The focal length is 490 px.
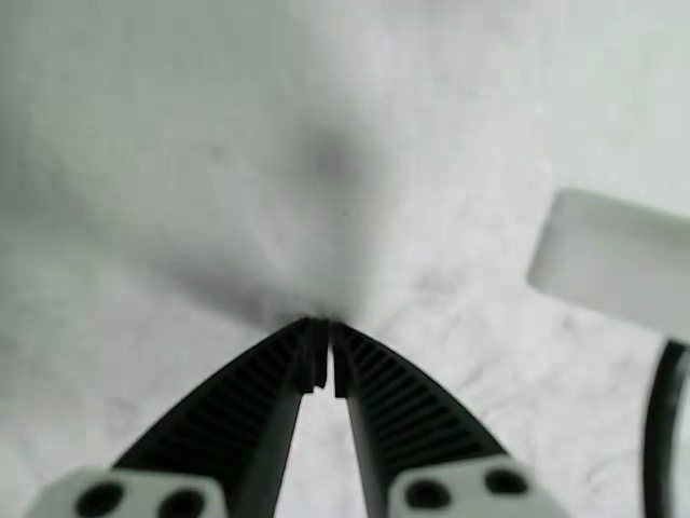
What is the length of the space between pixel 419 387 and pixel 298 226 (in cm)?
7.4

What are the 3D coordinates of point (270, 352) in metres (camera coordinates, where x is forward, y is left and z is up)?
(0.121, 0.018, -0.023)

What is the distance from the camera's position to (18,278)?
0.167 m

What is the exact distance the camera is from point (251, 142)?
0.488 ft

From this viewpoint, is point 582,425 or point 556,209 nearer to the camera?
point 556,209

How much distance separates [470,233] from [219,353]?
0.101m

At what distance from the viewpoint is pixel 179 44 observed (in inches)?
5.40

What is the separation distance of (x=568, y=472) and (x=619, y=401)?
0.131ft

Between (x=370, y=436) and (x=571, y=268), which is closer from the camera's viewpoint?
(x=370, y=436)

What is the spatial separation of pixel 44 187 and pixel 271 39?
86 mm

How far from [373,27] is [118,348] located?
0.140 metres

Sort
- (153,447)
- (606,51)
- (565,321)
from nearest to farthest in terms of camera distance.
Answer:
(153,447) < (606,51) < (565,321)

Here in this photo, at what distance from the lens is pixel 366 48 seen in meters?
0.137

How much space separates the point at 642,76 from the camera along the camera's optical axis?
0.140 meters

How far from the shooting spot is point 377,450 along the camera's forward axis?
8.9 cm

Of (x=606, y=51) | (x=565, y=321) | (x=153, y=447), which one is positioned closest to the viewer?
(x=153, y=447)

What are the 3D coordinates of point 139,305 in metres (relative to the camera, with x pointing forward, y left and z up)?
(0.172, 0.072, -0.016)

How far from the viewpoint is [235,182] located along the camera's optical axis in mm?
154

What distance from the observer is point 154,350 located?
18.0 centimetres

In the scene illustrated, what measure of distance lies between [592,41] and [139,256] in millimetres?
153

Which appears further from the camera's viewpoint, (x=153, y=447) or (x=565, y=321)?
(x=565, y=321)

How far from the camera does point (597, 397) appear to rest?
0.619 ft

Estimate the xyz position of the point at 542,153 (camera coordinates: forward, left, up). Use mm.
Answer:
(149, -60, 32)
